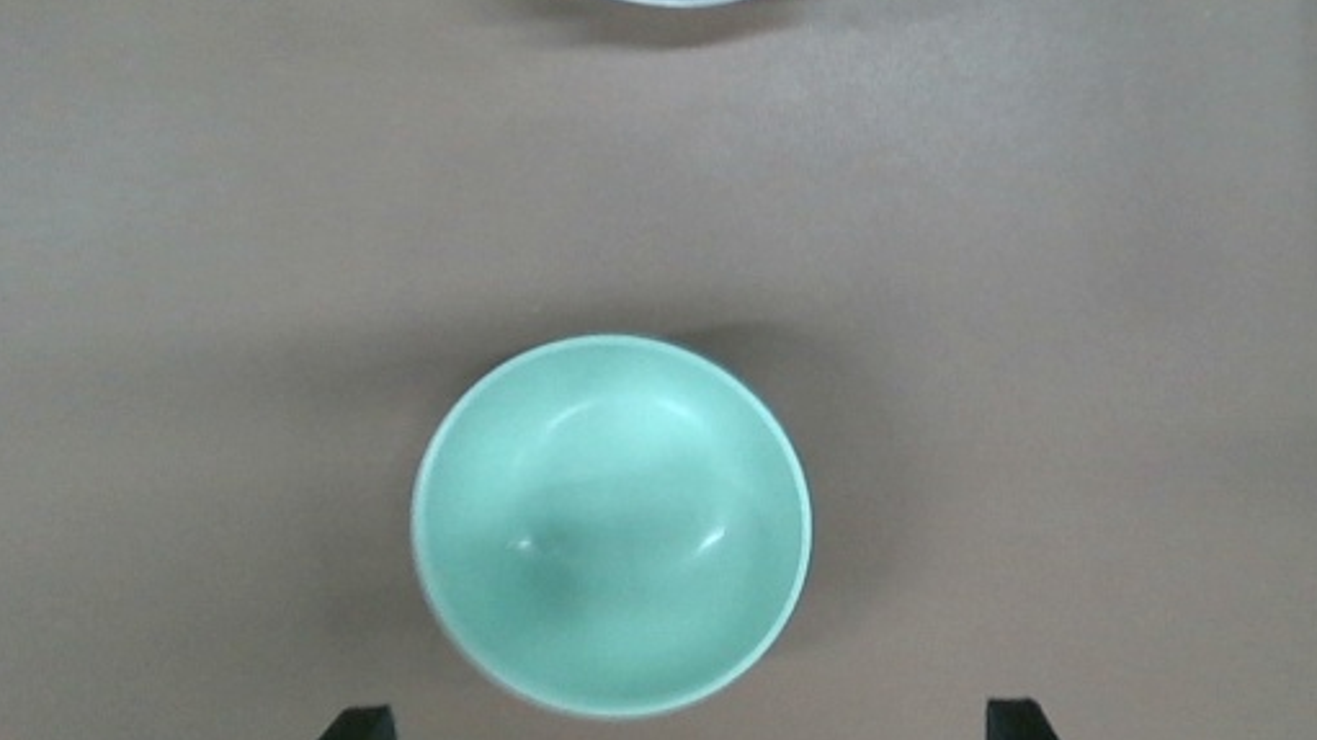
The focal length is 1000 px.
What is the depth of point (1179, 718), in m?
0.395
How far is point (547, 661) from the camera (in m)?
0.357
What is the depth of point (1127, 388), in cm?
37.8
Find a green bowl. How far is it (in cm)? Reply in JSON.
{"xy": [612, 501], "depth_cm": 37.6}
